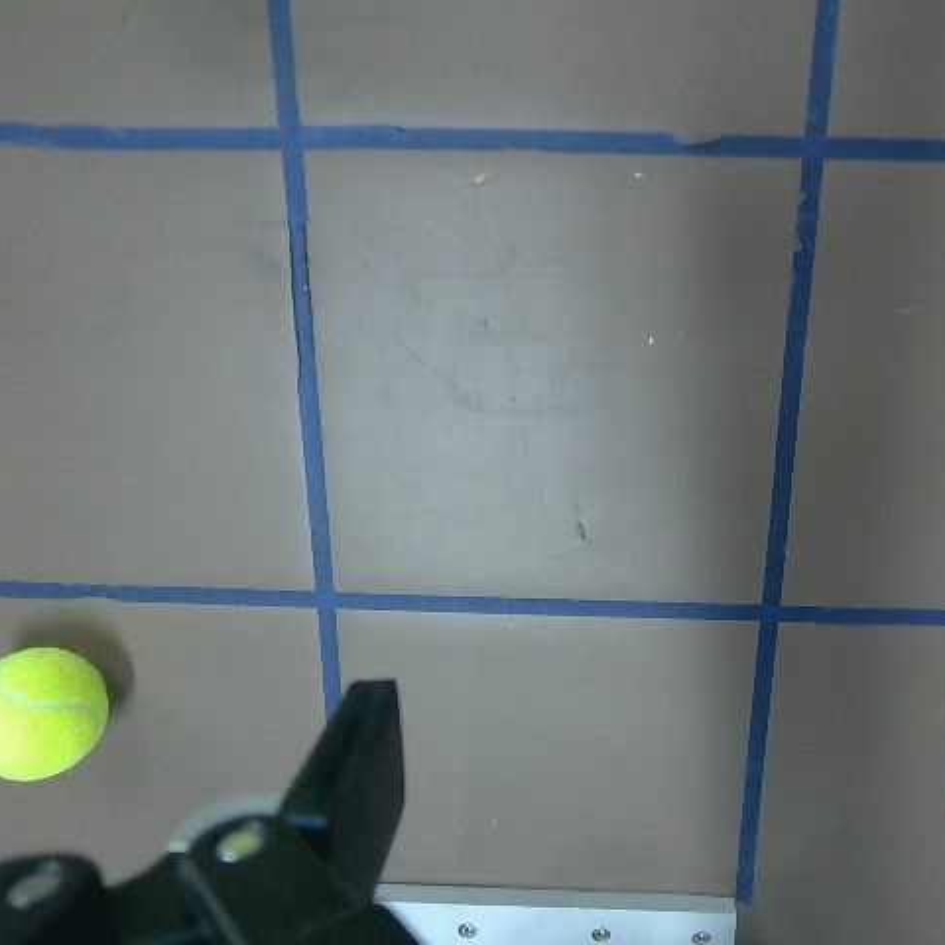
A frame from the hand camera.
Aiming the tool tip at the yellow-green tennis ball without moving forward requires 30.6 cm left and 14.1 cm down.
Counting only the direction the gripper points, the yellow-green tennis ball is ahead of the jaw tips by 27.1 cm.
